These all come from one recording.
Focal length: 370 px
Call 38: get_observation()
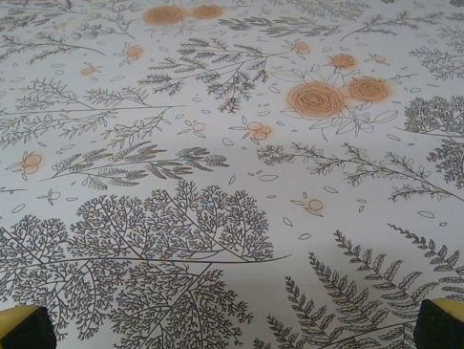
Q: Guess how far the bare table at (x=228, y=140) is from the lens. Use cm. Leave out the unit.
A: 24.1
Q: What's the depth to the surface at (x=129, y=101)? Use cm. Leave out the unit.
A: 27.0
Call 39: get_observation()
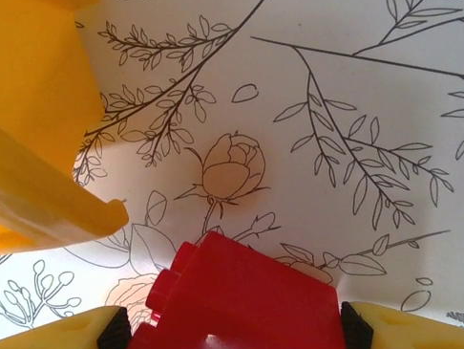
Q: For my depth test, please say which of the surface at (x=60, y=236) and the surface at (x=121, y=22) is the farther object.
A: surface at (x=121, y=22)
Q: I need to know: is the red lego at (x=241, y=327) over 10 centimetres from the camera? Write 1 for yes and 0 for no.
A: 0
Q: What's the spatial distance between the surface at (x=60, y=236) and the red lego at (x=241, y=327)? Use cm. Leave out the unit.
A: 4.0
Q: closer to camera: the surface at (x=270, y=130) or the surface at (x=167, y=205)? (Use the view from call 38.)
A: surface at (x=167, y=205)
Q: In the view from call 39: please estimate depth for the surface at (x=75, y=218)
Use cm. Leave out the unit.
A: 6.6
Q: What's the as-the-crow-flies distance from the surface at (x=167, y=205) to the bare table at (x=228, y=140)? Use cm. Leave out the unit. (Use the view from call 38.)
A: 6.0
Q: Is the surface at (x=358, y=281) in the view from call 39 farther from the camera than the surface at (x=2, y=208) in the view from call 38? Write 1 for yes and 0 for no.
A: 0
